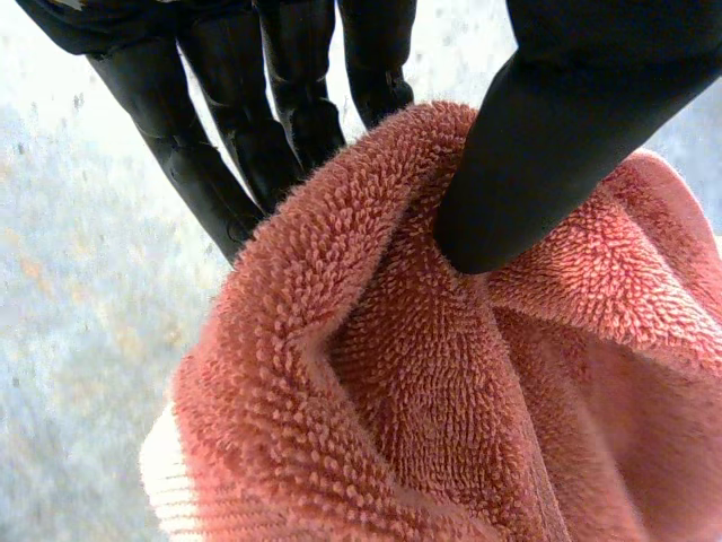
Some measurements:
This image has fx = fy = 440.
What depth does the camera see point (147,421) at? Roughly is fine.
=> about 0.63 meters
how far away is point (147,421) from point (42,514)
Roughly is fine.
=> about 0.17 meters
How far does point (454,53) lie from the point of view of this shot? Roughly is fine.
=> about 0.83 meters
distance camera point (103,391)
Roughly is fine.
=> about 0.62 meters
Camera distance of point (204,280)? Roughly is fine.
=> about 0.67 meters
